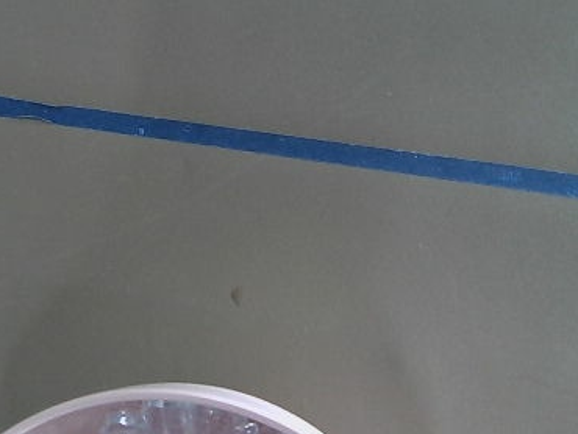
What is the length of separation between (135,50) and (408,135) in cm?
13.5

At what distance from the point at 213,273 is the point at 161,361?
0.160 ft

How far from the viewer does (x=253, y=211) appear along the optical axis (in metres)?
0.338

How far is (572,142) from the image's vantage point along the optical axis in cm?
32.8

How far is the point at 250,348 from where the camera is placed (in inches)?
13.40

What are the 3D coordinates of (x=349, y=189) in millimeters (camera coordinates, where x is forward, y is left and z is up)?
(335, -27, 13)

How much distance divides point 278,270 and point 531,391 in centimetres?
12.2

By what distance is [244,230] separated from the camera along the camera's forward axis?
1.111 feet

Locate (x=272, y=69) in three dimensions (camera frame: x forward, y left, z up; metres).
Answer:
(0.334, 0.008, 0.069)

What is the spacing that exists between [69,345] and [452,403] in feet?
0.589

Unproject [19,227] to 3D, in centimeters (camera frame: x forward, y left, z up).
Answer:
(34.6, 13.2, -0.5)

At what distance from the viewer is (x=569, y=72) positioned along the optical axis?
0.326 meters

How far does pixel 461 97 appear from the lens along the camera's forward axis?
330mm

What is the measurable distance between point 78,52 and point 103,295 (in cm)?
11.9

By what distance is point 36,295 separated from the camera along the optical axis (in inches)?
13.64

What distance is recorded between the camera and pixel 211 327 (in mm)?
341

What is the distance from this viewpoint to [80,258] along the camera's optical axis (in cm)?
34.4

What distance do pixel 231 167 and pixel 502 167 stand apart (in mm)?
121
